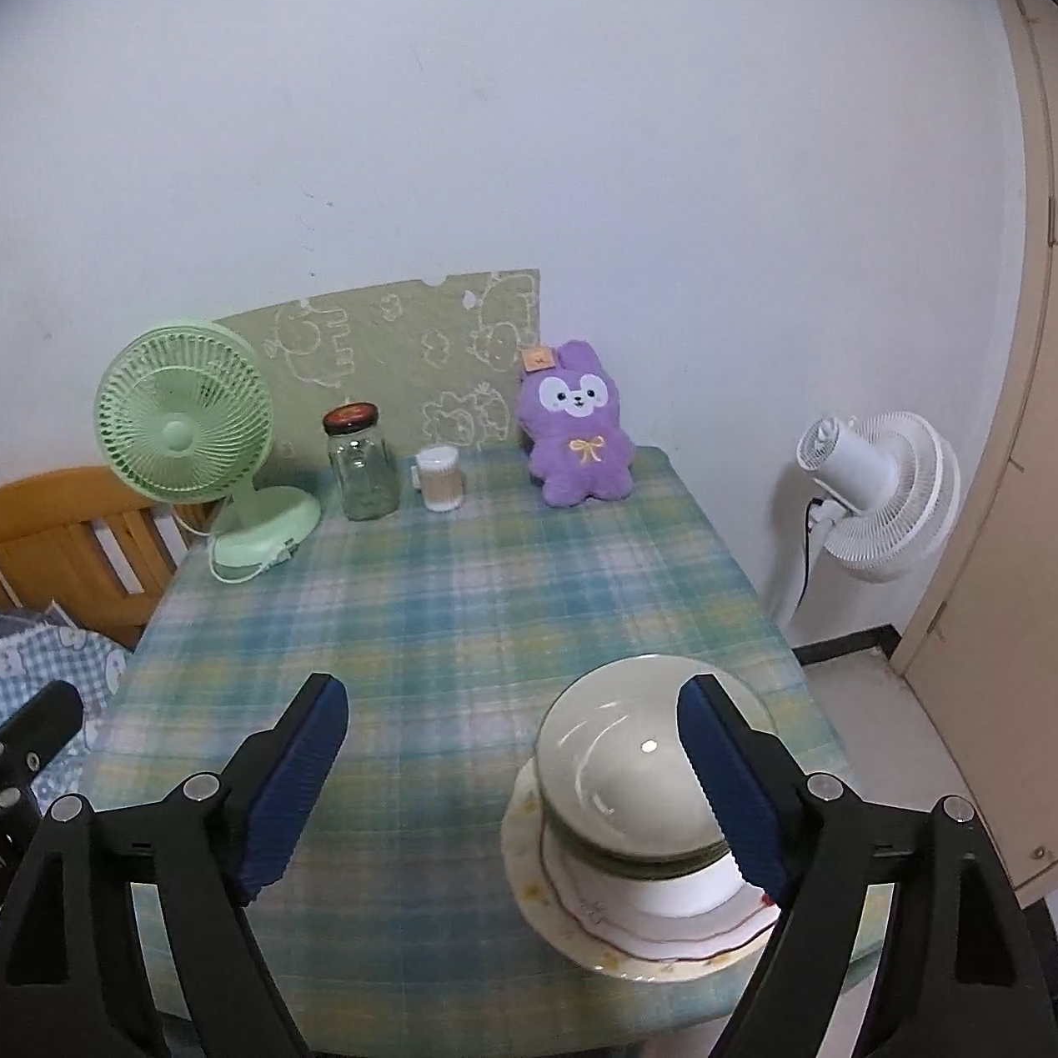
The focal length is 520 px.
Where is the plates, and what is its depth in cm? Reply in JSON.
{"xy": [598, 932], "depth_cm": 22.6}
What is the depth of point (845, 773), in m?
0.325
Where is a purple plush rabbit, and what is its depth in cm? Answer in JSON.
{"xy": [579, 428], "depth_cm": 62.8}
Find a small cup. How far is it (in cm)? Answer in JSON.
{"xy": [439, 478], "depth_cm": 63.8}
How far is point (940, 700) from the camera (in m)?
0.988
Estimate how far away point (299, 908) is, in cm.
27.9
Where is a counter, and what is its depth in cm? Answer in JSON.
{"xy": [430, 607], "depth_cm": 52.7}
